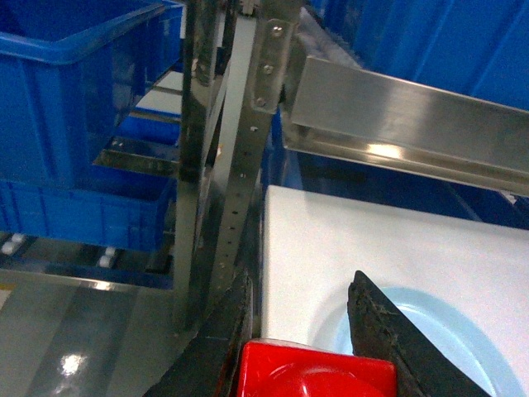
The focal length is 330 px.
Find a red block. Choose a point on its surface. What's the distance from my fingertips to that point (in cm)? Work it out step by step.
Where the fingertips would meet: pixel (300, 281), depth ≈ 10.1 cm
Red block: pixel (314, 376), depth ≈ 6.5 cm
Forward = object depth - fingertip depth = 6.5 - 10.1 = -3.6 cm
Right of the fingertips ≈ -0.1 cm
Down from the fingertips ≈ 1.0 cm
Straight-line distance = √(forward² + right² + down²) = √((-3.6)² + (-0.1)² + 1.0²) = 3.7 cm
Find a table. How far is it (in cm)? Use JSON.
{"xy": [347, 231], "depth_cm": 42.3}
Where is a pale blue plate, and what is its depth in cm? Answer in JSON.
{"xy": [446, 331], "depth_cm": 34.7}
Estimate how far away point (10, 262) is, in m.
0.779
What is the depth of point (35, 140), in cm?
36.5
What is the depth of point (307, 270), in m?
0.368
